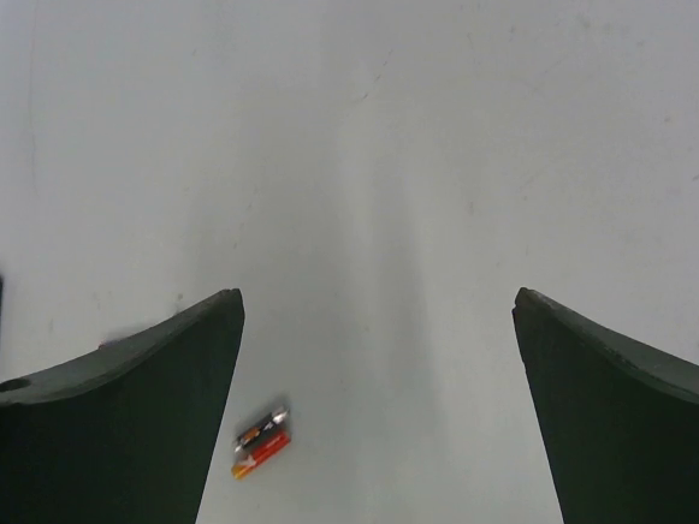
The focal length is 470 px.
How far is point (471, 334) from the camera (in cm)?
32.3
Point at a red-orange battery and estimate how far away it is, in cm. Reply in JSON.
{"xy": [274, 441], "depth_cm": 30.9}
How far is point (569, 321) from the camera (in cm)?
11.2
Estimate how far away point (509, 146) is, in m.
0.36
